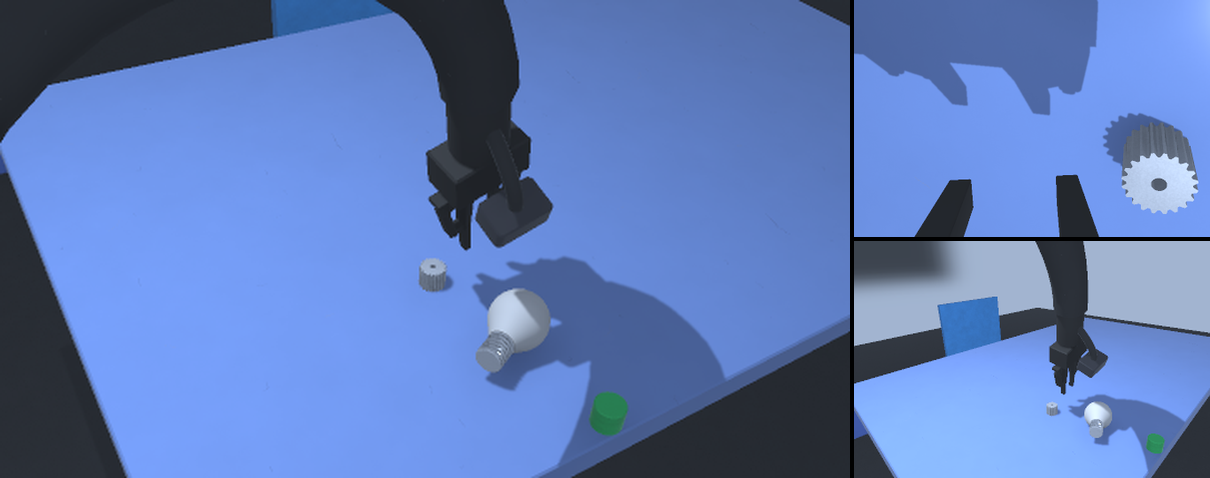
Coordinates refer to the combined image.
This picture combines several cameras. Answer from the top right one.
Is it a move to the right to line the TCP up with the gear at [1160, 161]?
Yes.
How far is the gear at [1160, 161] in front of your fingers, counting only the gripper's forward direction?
13 millimeters.
